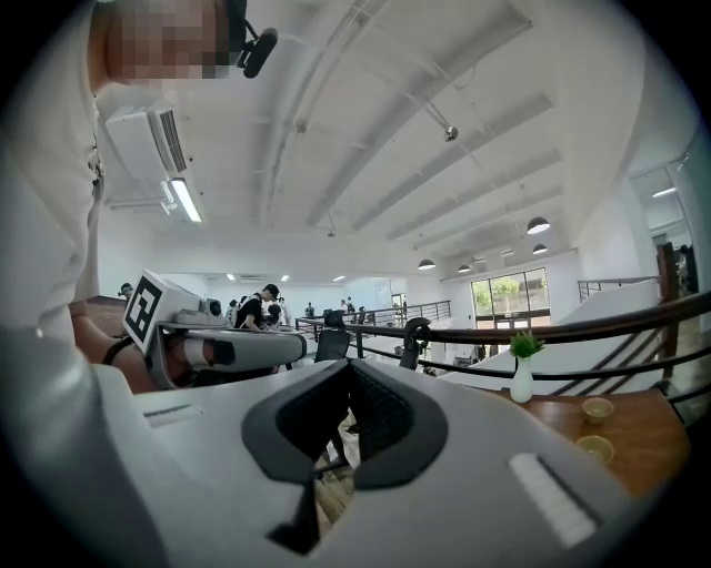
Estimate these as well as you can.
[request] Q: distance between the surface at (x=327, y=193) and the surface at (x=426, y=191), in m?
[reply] Roughly 2.36 m.
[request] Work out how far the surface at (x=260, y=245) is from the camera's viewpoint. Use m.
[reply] Roughly 4.17 m.
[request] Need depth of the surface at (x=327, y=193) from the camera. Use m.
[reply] Roughly 3.55 m.
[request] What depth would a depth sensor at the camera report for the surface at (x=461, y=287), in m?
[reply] Roughly 6.21 m.
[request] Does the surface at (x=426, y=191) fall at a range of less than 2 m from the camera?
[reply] No.
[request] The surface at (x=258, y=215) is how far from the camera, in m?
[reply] Roughly 3.74 m.
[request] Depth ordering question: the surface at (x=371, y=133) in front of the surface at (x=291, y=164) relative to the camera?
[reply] Yes.
